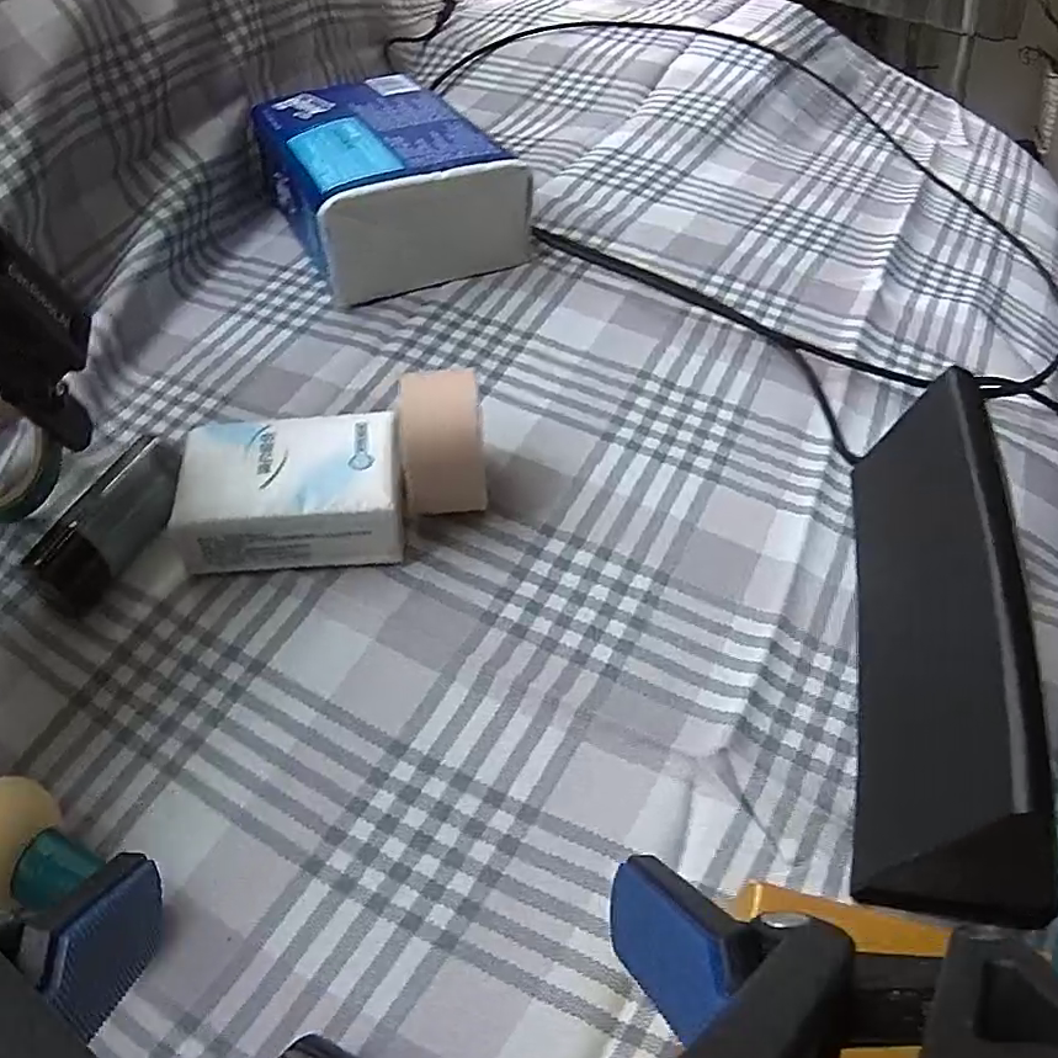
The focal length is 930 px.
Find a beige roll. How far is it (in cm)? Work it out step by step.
Location: (445, 446)
Endpoints: (435, 372), (447, 513)
Span in the image = √((447 - 435)² + (513 - 372)²) = 142 px
Actual span ≈ 4.6 cm
Depth = focal length · actual span / span in the image = 930 · 4.6 / 142 = 30.1 cm
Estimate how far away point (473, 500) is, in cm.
29.5
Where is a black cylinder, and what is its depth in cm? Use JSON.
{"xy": [100, 526], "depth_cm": 30.1}
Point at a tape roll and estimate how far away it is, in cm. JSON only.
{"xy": [14, 489], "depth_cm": 30.2}
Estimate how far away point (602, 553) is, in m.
0.300
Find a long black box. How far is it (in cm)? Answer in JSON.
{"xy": [950, 655], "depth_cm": 21.2}
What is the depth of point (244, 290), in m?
0.422
